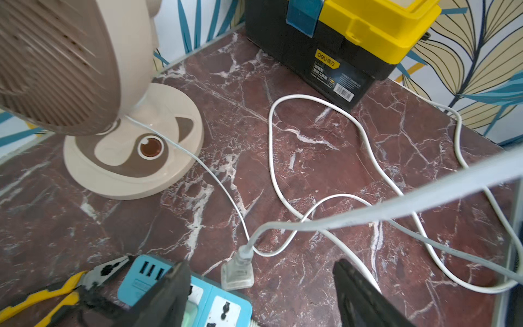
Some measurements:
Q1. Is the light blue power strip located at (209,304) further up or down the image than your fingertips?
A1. down

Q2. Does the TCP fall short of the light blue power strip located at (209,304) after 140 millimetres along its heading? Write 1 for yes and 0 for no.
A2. 0

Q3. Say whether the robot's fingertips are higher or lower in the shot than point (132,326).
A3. higher

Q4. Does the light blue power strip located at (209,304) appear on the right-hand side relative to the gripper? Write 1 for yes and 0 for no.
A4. 0

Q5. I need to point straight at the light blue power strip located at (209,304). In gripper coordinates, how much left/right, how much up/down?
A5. 63 millimetres left, 154 millimetres down

